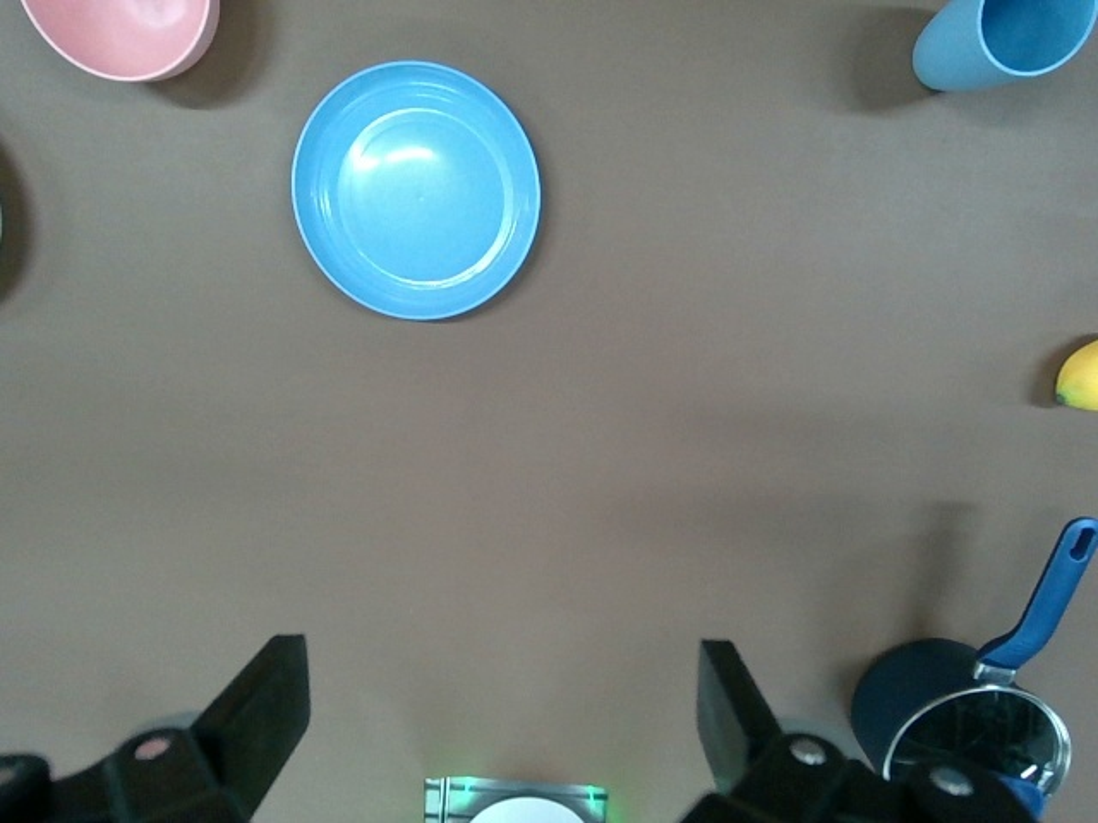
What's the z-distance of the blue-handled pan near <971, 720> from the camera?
roughly 60.3 cm
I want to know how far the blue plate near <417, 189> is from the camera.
roughly 54.6 cm
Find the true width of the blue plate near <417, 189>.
roughly 20.0 cm
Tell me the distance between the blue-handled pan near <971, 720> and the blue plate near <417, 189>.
roughly 68.3 cm
